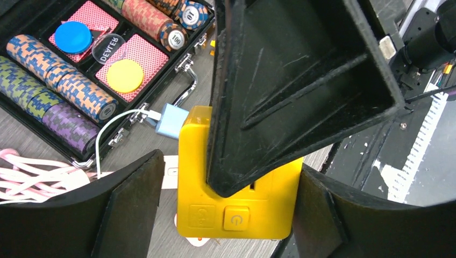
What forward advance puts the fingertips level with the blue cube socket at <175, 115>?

0.138 m

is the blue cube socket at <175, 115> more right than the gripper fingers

No

